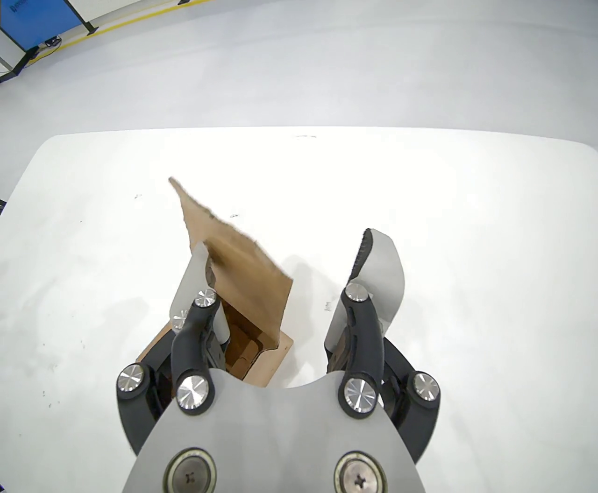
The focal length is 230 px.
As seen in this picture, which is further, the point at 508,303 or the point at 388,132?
the point at 388,132

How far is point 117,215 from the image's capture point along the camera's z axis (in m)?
0.347

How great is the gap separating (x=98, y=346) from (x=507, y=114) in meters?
1.613

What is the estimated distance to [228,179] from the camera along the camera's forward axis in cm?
31.8

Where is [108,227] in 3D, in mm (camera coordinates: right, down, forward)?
(-260, -31, 344)

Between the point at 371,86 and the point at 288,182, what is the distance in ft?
4.161

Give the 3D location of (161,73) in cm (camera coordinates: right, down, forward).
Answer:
(-90.6, -134.2, 167.9)

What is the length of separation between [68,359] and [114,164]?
0.304 m

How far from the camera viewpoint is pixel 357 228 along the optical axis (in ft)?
0.821

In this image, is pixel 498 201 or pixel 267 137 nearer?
pixel 498 201

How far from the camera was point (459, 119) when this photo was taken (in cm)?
97.4

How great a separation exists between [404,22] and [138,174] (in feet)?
6.106

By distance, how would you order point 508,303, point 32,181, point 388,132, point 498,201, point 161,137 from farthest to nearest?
point 32,181 > point 161,137 > point 388,132 > point 498,201 > point 508,303

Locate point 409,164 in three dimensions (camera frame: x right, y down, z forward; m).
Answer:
(0.153, -0.099, 0.258)

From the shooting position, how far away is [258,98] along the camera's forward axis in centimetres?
134.3

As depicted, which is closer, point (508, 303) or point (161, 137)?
point (508, 303)

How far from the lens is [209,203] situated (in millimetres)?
312

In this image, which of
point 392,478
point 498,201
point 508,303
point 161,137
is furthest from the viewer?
point 161,137

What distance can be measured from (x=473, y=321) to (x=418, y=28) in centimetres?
185.3

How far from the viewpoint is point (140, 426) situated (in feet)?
0.198

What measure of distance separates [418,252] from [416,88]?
132.1cm

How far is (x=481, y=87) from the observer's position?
3.257 feet

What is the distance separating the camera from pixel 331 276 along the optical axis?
0.790 feet
